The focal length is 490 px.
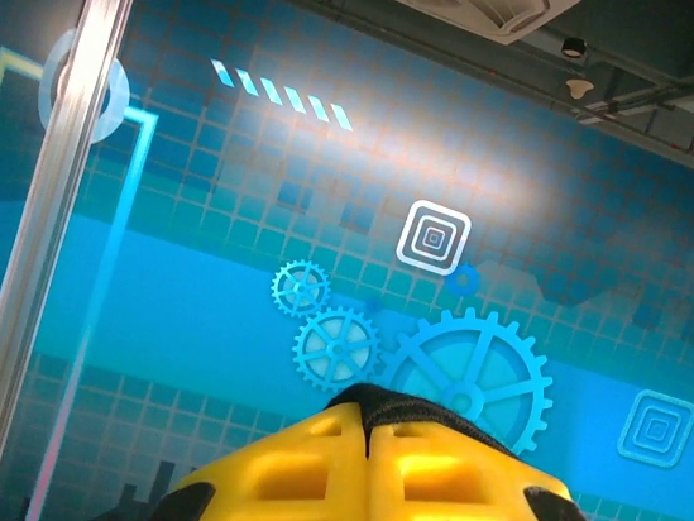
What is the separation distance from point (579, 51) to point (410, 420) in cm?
340.0

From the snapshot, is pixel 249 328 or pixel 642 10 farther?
pixel 642 10

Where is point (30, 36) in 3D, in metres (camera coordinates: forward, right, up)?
(0.490, -0.315, 0.224)

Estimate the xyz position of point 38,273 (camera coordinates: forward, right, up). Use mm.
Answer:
(612, -380, -16)

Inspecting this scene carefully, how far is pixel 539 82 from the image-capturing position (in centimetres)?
344.6

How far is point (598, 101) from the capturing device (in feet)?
11.272

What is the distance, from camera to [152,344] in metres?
0.665

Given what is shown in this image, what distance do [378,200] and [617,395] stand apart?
1.586 ft

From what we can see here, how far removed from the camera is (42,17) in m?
0.496

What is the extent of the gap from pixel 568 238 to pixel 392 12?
121.23 inches

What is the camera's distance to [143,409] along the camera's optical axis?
26.63 inches

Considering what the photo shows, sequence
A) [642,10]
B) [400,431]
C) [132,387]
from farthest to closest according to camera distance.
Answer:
[642,10], [132,387], [400,431]

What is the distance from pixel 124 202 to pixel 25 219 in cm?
10.9

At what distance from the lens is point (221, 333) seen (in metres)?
0.674

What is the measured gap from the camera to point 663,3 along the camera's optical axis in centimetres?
320.9

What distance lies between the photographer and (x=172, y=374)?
0.674m

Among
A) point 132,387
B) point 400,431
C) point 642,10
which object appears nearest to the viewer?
point 400,431

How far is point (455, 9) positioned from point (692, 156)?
215.6 centimetres

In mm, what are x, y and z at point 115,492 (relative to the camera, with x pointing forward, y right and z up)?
(688, -319, -320)

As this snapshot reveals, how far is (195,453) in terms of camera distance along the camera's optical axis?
694 millimetres

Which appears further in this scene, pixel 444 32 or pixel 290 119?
pixel 444 32

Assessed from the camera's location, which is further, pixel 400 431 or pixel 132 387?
pixel 132 387
